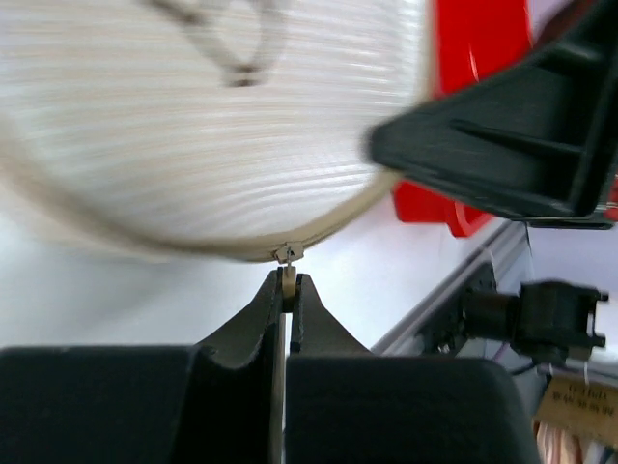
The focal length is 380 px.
> Need the farther of the point at 138,65 and the point at 411,96 from the camera. Tell me briefly.
The point at 411,96 lies farther out.
> The point at 610,138: more than 9 inches from the lens or not? (yes/no)
No.
> How far away from the viewer does the point at 369,190 sit? Tell me briefly.
5.9 inches or so.
> Which is closer to where the photo was taken from, the point at 462,269 or the point at 296,84? Tell me briefly.
The point at 296,84, it seems.
> From the point at 296,84, how far is the point at 610,138? Tell me briefly.
That's roughly 4.5 inches.
> What depth would a depth sensor at the camera report for the point at 378,119? Tell me briefly.
Its depth is about 5.8 inches.
